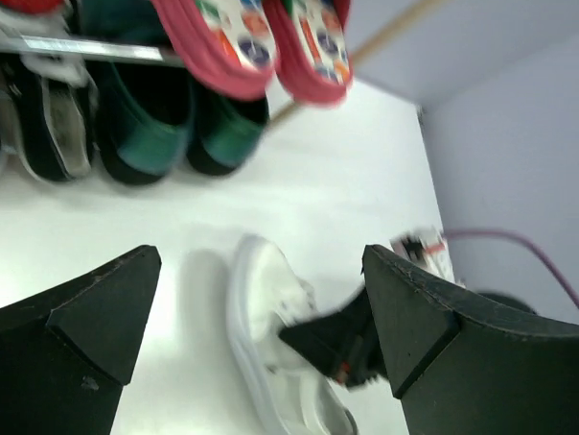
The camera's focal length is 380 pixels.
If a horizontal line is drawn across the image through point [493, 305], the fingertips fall above it.
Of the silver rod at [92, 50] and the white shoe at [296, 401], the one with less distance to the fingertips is the silver rod.
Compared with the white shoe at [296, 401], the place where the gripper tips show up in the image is higher.
